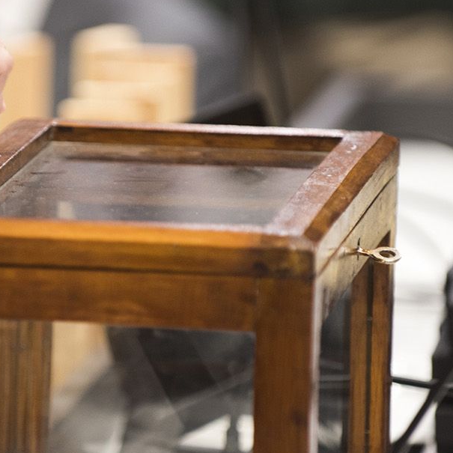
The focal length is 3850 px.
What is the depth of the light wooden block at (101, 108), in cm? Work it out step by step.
Opposite edges: (58, 109), (156, 109)
Physical size ≈ 9.9 cm
Apparent size = 156 − 58 = 98 px
Distance from the camera = focal length × physical size ÷ apparent size = 3850 × 9.9 ÷ 98 = 388.9 cm
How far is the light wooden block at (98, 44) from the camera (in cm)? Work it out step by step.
Opposite edges: (70, 76), (138, 33)
Physical size ≈ 10.5 cm
Apparent size = √((138 − 70)² + (76 − 33)²) = 80 px
Distance from the camera = focal length × physical size ÷ apparent size = 3850 × 10.5 ÷ 80 = 505.3 cm
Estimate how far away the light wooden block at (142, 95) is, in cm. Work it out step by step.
Opposite edges: (72, 96), (193, 99)
Physical size ≈ 13.1 cm
Apparent size = √((193 − 72)² + (99 − 96)²) = 121 px
Distance from the camera = focal length × physical size ÷ apparent size = 3850 × 13.1 ÷ 121 = 416.8 cm
